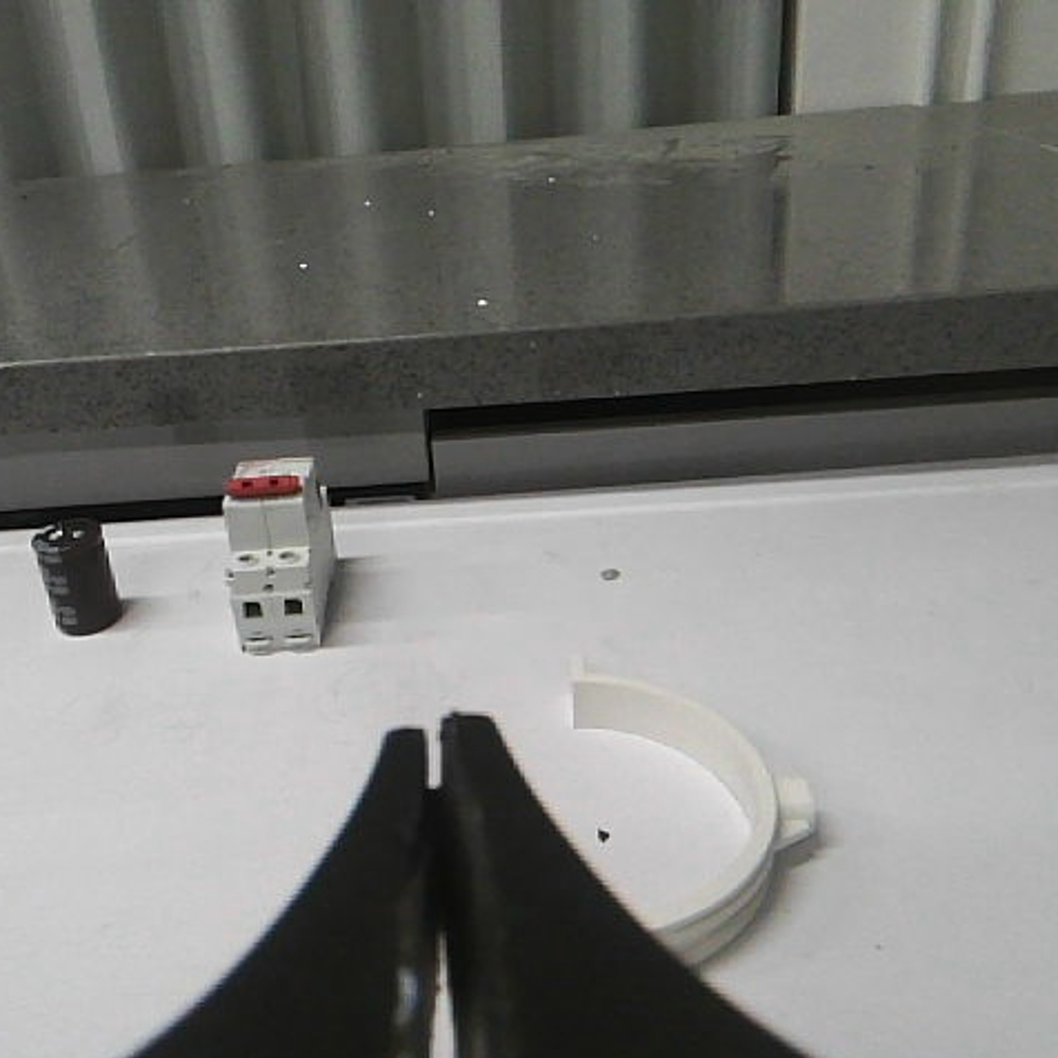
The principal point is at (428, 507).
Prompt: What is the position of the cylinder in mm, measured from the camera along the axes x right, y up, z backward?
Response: -158, -22, -487

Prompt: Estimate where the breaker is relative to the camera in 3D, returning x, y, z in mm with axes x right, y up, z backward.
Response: -65, 4, -462

